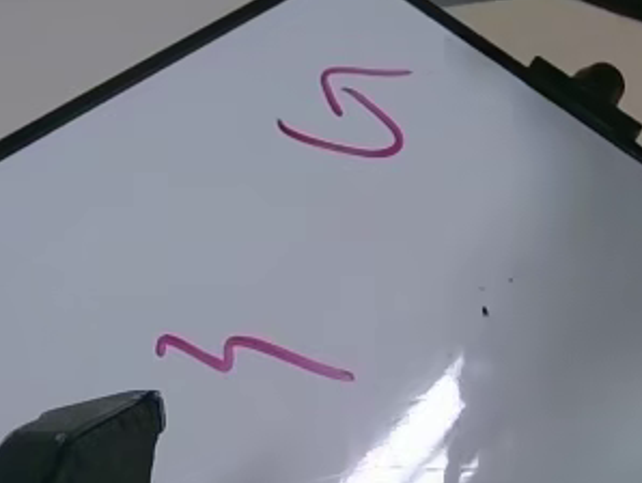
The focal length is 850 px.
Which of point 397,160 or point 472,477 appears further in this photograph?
point 397,160

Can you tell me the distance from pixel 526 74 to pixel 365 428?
0.11 meters

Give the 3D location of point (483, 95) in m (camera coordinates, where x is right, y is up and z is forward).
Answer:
(0.042, 0.037, 0.222)

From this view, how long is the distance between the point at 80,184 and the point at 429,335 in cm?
8.1

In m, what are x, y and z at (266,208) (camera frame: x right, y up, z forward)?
(-0.012, 0.007, 0.191)

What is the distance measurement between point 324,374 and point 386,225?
0.139 ft

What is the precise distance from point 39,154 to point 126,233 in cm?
3.0

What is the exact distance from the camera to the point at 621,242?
0.643ft

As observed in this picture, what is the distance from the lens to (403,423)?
0.16 m

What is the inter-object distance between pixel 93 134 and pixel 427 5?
10.0 cm

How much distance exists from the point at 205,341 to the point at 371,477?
1.65 inches

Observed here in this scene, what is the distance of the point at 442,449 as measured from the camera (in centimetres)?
15.6

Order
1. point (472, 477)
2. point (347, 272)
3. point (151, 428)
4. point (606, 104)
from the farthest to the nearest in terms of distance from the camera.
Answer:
point (606, 104) → point (347, 272) → point (472, 477) → point (151, 428)

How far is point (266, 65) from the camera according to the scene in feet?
0.72

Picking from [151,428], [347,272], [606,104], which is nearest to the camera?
[151,428]

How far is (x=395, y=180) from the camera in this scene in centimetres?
20.1

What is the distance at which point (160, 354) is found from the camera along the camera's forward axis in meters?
0.16

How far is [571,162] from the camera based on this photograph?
0.690ft

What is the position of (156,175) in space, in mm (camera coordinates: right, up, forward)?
(-36, 14, 193)

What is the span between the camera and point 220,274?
0.18 m

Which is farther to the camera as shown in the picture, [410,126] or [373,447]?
[410,126]

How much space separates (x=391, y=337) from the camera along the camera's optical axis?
17.2 centimetres

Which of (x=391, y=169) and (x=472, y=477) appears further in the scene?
(x=391, y=169)
